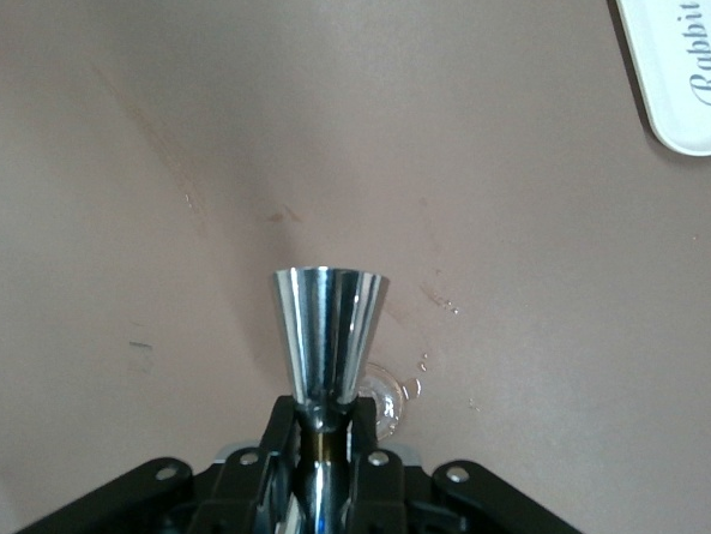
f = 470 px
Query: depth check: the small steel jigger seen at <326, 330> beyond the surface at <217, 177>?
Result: nope
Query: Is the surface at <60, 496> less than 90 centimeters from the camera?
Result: yep
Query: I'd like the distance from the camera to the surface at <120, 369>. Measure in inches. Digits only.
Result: 15.2
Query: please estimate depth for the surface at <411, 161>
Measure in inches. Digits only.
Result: 13.5
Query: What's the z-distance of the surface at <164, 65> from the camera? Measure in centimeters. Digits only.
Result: 35.2
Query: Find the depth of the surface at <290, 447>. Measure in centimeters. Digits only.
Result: 13.6
